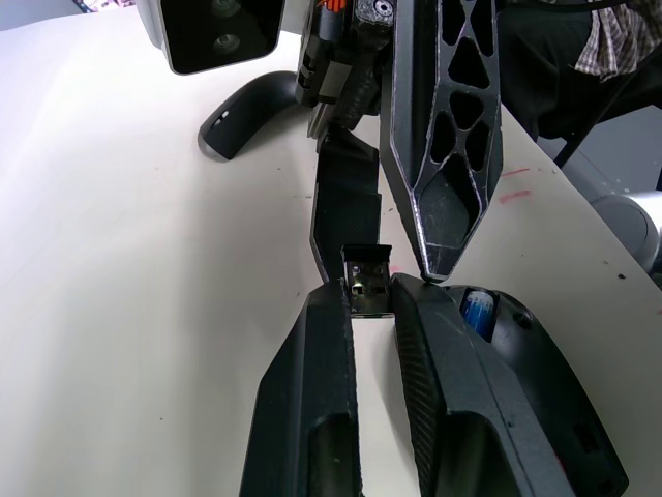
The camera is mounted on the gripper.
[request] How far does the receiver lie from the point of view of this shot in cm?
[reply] 9.6
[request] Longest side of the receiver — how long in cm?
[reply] 1.7
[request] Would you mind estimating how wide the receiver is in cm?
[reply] 1.0
